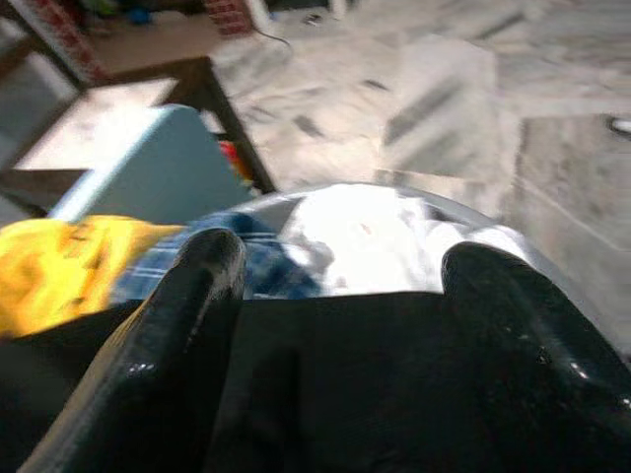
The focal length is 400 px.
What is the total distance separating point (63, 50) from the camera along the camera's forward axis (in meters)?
0.999

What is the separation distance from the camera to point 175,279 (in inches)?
2.88

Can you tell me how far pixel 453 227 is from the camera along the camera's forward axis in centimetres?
22.1

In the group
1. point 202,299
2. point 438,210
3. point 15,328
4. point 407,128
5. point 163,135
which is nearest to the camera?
point 202,299

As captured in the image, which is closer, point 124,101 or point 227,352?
point 227,352

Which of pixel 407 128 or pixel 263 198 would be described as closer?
pixel 263 198

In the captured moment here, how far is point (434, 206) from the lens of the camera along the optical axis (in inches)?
10.61

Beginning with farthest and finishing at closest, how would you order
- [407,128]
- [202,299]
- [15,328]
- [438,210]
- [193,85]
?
[407,128], [193,85], [438,210], [15,328], [202,299]

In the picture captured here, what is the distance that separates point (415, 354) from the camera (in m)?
0.119

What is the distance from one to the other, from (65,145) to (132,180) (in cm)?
64.3

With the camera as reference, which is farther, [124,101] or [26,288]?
[124,101]

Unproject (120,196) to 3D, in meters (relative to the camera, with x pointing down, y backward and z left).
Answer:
(-0.029, -0.302, 0.150)

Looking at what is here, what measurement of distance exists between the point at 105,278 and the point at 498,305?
200 mm

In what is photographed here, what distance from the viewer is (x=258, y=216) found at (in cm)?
30.8

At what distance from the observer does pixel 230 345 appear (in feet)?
0.292

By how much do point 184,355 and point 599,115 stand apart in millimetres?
1242

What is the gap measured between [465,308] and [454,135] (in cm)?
110.4

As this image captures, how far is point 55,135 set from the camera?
0.852 m

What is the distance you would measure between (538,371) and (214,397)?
5.7 cm

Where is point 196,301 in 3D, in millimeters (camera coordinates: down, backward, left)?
(11, -69, 21)

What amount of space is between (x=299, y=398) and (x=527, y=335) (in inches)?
2.88

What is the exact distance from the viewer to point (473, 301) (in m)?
0.083

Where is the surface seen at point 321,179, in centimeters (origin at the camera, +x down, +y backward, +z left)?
(-15.5, -112.4, -1.0)
